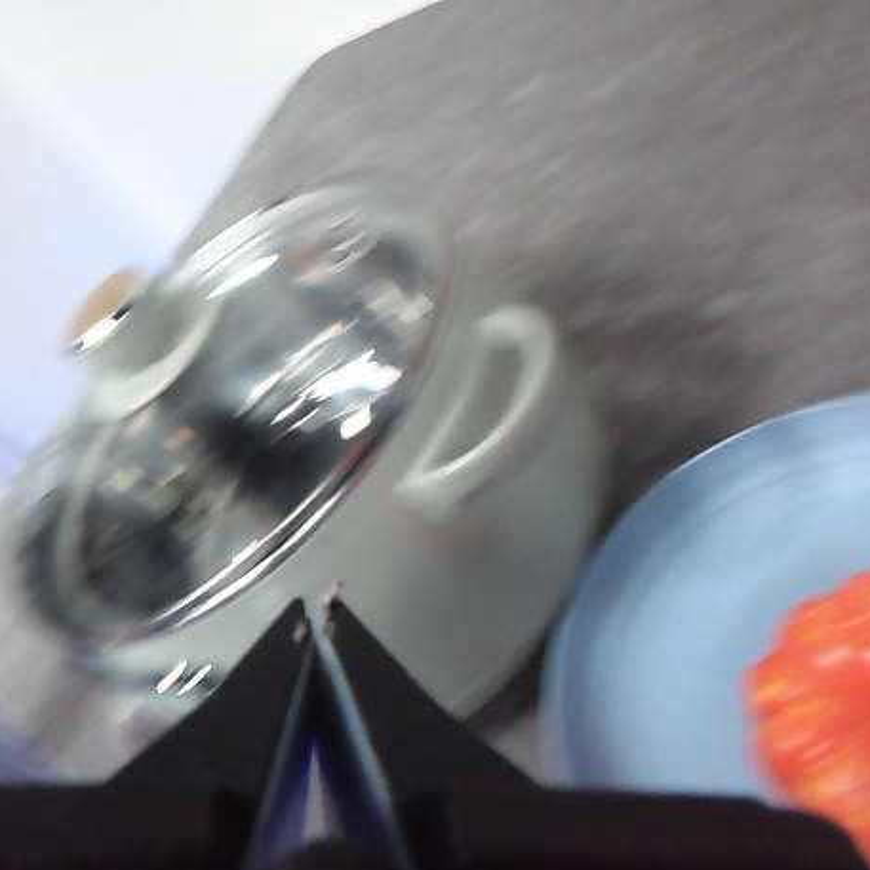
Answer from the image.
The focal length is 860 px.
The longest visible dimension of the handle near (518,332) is 7.4 cm.
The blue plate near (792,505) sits 30.7 cm from the camera.
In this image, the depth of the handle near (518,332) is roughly 28.0 cm.
